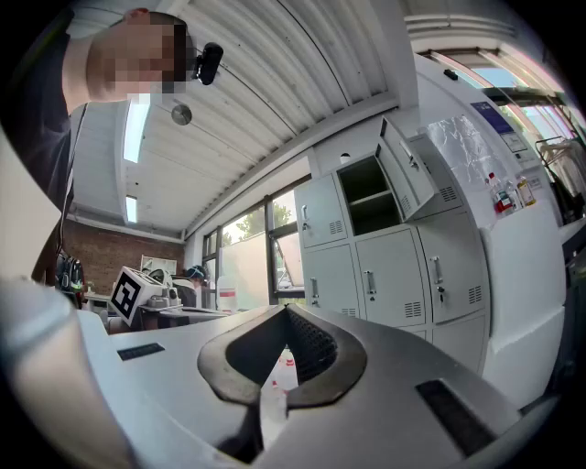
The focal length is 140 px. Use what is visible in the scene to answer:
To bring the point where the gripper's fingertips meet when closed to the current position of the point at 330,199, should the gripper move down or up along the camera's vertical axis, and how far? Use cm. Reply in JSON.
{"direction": "up", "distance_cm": 26.9}

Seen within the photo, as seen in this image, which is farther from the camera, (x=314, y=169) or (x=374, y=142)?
(x=314, y=169)

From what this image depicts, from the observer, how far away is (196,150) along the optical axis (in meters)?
1.48

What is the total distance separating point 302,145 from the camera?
149.4 centimetres

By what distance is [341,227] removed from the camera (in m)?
0.71

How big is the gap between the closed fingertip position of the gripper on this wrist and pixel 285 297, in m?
1.80

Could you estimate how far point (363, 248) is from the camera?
622 millimetres

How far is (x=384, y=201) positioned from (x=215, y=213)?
121.40 inches

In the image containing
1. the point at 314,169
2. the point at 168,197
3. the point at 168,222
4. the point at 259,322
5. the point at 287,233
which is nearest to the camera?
the point at 259,322

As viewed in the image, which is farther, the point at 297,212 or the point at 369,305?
the point at 297,212

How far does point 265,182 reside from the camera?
6.408 ft

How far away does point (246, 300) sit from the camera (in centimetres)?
225.6

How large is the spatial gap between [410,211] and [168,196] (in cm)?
354.7

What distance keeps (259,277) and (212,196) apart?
187.1 centimetres

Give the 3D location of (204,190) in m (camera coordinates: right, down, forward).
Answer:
(-1.640, -0.874, 2.318)

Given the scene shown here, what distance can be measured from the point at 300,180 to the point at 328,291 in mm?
1659

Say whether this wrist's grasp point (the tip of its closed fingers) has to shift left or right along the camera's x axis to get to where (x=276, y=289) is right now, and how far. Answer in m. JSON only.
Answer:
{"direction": "left", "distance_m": 0.202}

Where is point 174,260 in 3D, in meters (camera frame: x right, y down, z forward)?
(-3.660, 0.773, 3.570)

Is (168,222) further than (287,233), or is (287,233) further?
(168,222)

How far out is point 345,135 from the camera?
1.28 meters

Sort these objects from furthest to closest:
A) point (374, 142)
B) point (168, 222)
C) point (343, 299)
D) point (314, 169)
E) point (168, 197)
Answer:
point (168, 222) > point (168, 197) > point (314, 169) > point (374, 142) > point (343, 299)

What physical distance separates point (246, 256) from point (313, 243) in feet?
6.32

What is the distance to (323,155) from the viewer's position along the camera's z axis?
1410 millimetres

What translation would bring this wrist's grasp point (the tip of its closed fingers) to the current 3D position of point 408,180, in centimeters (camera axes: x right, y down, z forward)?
(47.5, -27.2, 32.5)

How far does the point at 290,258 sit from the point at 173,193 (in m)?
2.61

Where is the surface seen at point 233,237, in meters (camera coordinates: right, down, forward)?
(-1.217, 0.036, 2.834)

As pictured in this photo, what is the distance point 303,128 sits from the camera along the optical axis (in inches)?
57.01
